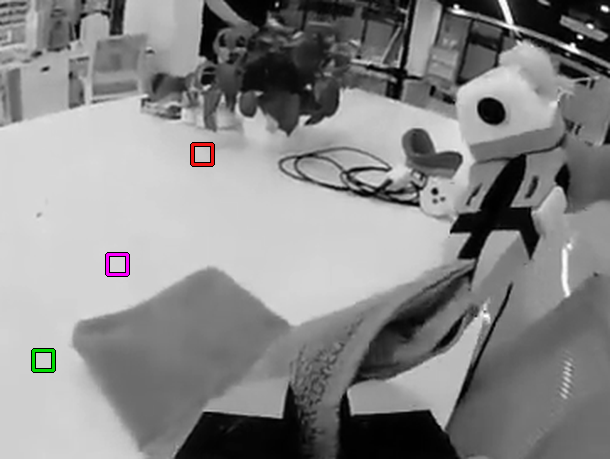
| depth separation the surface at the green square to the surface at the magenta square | 0.142 m. |
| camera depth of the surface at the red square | 0.735 m. |
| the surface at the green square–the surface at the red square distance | 0.555 m. |
